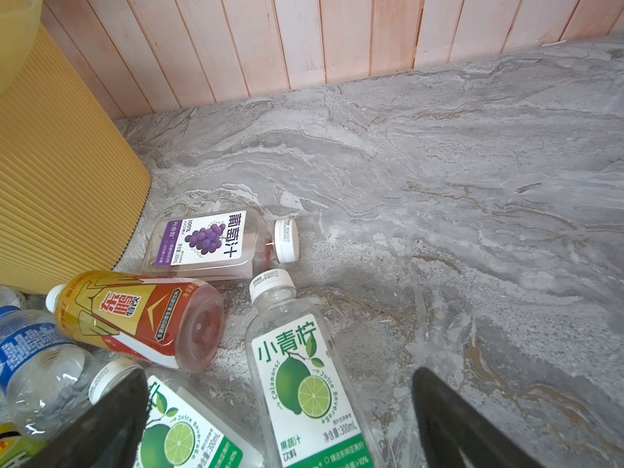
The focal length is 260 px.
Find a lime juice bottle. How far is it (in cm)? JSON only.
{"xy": [316, 432], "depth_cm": 16.6}
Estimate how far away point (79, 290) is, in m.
0.240
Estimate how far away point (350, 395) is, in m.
0.174
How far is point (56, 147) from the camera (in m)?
0.259
